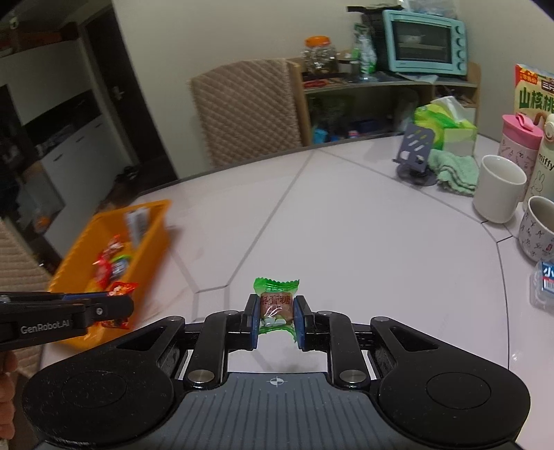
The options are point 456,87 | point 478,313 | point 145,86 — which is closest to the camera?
point 478,313

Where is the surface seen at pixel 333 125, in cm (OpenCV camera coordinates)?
(29.2, -58.9, 123.1)

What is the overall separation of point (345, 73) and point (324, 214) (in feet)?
2.74

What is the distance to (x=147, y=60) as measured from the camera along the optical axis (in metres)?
0.97

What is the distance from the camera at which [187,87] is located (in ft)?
3.66

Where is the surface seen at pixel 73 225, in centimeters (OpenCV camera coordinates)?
(-182.9, -12.5, 179.7)

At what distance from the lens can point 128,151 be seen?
2700 millimetres

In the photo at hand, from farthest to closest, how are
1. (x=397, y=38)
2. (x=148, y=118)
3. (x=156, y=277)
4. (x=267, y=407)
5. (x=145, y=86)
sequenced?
1. (x=148, y=118)
2. (x=145, y=86)
3. (x=397, y=38)
4. (x=156, y=277)
5. (x=267, y=407)

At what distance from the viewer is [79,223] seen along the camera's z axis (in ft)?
6.18

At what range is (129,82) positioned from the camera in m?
2.20

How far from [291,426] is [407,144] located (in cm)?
47.0

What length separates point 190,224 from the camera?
462 millimetres

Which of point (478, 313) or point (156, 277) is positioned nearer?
point (478, 313)

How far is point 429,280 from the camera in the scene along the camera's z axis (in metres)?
0.28

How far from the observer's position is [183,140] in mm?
1332

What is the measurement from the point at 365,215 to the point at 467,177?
222mm

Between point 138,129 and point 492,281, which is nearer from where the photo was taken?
point 492,281

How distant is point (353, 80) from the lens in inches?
33.85

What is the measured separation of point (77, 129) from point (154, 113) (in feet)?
5.58

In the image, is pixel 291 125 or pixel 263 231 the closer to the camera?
pixel 263 231

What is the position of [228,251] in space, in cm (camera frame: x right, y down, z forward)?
(-7.4, 1.9, 38.8)

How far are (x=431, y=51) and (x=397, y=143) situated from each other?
2.625ft

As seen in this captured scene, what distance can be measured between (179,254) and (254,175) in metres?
0.24
